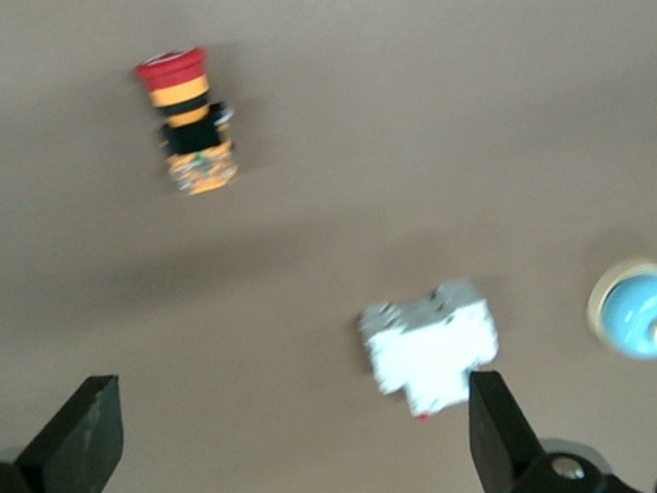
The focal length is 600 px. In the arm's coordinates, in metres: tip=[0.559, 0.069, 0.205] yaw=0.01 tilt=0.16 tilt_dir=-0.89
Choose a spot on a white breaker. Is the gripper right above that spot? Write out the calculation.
White breaker: at (431, 343)
Spot straight below the gripper: (277, 182)
Error right in the image ≈ 0.091 m
Error up in the image ≈ -0.100 m
Image right, in the arm's axes = (cos(yaw), sin(yaw)) = (cos(0.01), sin(0.01)) = (1.000, 0.010)
Image up, in the arm's axes = (-sin(yaw), cos(yaw)) = (-0.010, 1.000)
Move = error right × image right + error up × image up = 0.091 × (1.000, 0.010) + (-0.100) × (-0.010, 1.000) = (0.092, -0.099) m
Target = tip + move = (0.559, 0.069) + (0.092, -0.099) = (0.651, -0.030) m
Length of the move = √(0.092² + (-0.099)²) = 0.135 m
Lined up (within 0.02 m)? 0.135 ≥ 0.02, so no
